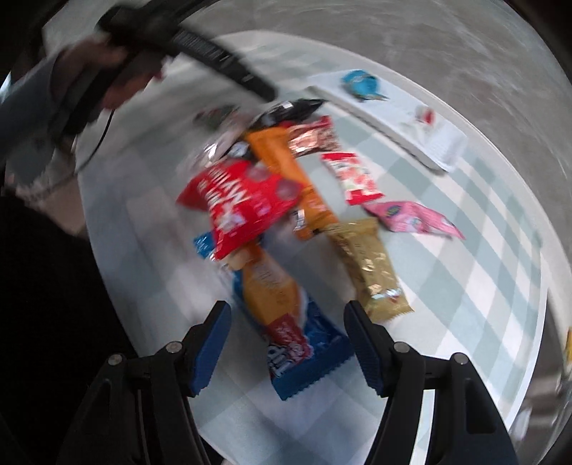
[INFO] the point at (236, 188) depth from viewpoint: 14.1 centimetres
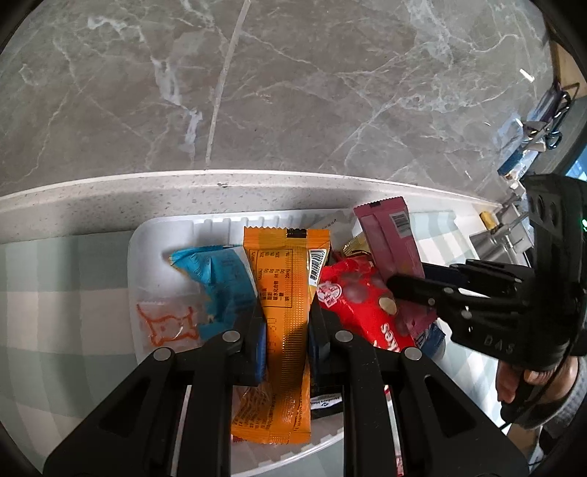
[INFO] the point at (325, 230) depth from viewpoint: 11.3 centimetres
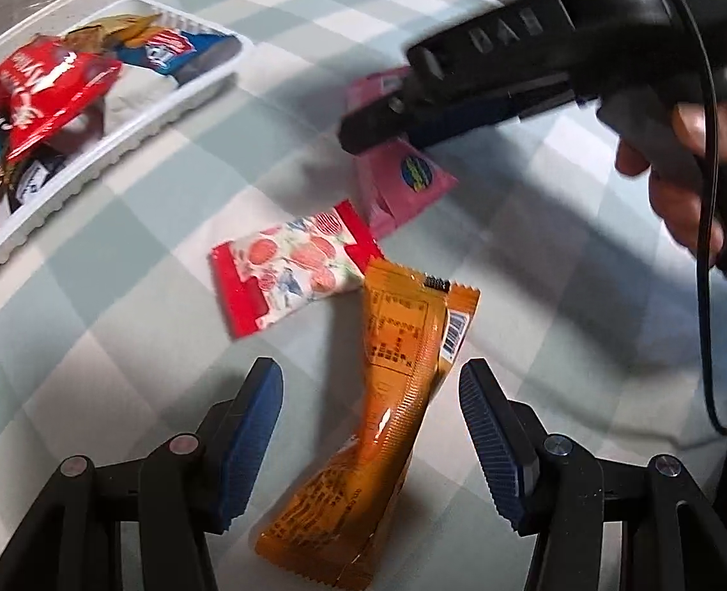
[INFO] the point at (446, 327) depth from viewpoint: 14.0 centimetres
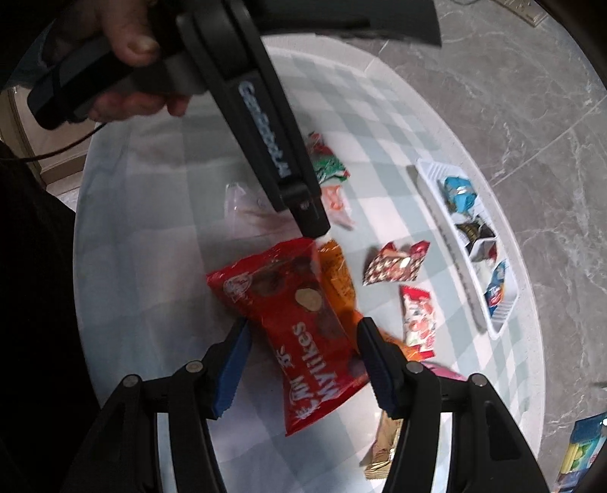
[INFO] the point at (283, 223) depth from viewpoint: 17.5 centimetres
